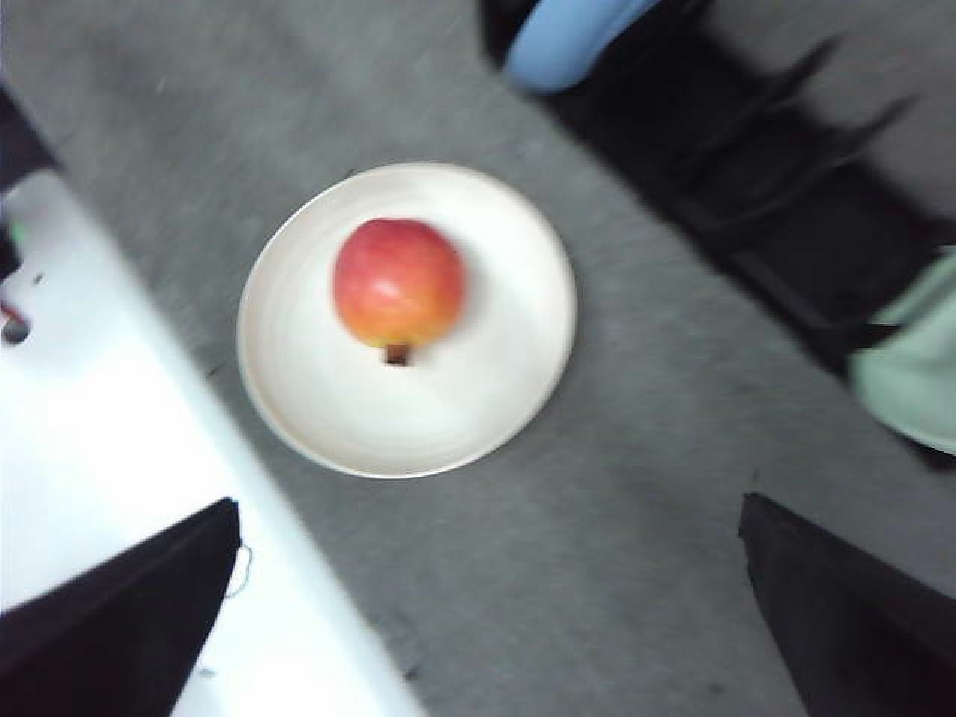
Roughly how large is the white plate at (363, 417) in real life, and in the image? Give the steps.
True size ≈ 20.4 cm
Edge pixels: (238, 320), (574, 320)
Apparent size = 574 - 238 = 336 px
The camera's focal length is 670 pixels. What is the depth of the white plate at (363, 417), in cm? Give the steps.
Distance = focal length · true size / apparent size = 670 · 20.4 / 336 = 40.7 cm
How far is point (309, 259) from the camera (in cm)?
43.4
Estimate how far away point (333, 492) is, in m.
0.403
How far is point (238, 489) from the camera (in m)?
0.406
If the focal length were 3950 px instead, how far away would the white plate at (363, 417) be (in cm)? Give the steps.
Distance = focal length · true size / apparent size = 3950 · 20.4 / 336 = 239.8 cm
